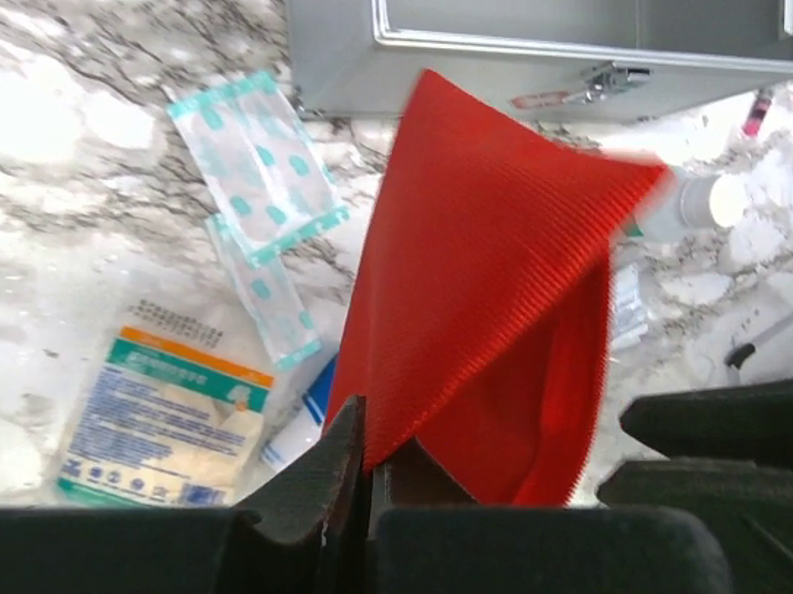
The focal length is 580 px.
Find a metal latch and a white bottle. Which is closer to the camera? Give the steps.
Metal latch: at (607, 81), depth ≈ 26.0 cm
White bottle: at (692, 204), depth ≈ 31.4 cm
Compare the depths: 26.0 < 31.4
Answer: metal latch
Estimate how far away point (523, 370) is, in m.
0.150
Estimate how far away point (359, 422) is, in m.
0.122
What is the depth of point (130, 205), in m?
0.280
